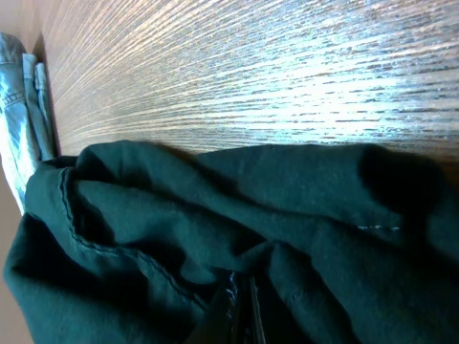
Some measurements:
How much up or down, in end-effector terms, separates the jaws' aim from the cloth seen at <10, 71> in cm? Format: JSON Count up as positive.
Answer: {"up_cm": 2.6}
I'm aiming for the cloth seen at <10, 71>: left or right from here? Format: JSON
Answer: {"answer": "left"}
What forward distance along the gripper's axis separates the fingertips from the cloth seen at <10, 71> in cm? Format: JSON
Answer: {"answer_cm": 32.3}
